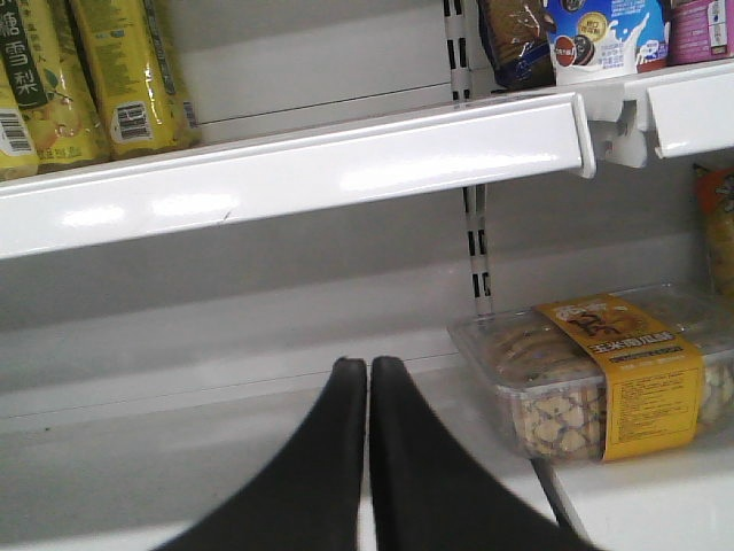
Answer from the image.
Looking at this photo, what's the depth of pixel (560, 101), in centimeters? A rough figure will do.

24

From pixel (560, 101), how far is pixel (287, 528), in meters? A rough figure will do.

0.22

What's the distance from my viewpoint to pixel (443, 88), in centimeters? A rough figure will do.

57

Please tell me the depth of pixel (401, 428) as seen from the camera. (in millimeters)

87

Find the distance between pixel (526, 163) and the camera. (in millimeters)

240

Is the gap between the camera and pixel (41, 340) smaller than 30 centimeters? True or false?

false

